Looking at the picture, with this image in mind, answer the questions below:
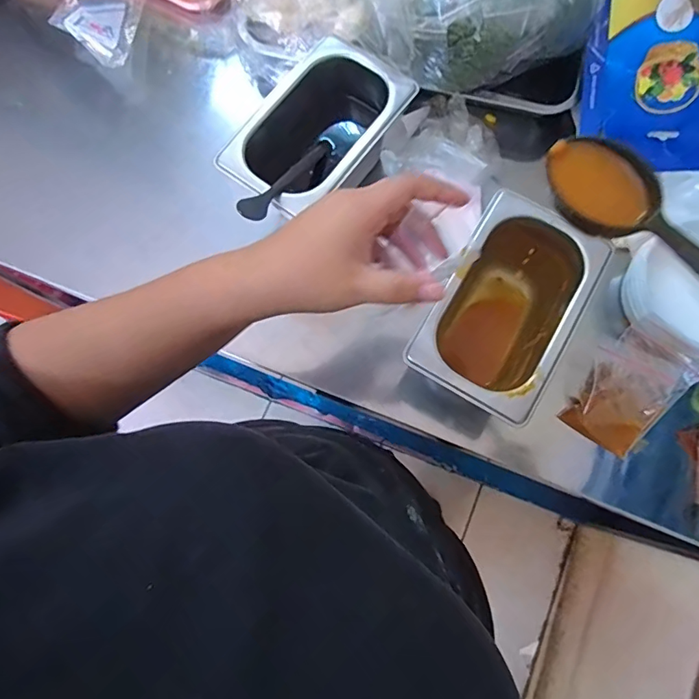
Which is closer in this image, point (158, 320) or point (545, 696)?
point (158, 320)

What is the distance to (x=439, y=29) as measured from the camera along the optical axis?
0.44 metres

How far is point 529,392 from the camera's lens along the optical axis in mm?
377

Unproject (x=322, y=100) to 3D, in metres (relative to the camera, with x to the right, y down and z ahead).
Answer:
(-0.027, -0.258, 0.492)

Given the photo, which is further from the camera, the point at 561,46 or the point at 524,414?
the point at 561,46

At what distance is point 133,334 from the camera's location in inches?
12.07

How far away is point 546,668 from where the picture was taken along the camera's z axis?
1.09m

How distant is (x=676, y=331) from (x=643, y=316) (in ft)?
0.10

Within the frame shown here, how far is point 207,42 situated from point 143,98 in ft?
0.34

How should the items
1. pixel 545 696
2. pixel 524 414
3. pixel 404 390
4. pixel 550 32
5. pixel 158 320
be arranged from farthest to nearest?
pixel 545 696
pixel 404 390
pixel 550 32
pixel 524 414
pixel 158 320

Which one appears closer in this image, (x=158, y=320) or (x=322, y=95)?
(x=158, y=320)

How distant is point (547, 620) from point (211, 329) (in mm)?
1198

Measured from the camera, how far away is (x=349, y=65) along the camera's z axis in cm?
47.1

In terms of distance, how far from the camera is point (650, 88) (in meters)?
0.46

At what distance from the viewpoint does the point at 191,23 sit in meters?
0.59

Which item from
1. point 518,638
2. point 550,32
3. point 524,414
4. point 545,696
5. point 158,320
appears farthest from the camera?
point 518,638

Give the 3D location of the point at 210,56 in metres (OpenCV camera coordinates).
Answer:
(-0.172, -0.364, 0.596)

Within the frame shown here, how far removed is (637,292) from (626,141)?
159 mm

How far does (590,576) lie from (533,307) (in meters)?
0.84

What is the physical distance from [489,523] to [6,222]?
3.699 feet

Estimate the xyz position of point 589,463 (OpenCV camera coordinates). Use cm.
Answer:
(36.1, 17.1, 72.0)

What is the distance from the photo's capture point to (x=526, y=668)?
1140 millimetres

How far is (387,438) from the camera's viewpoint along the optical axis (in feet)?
3.81
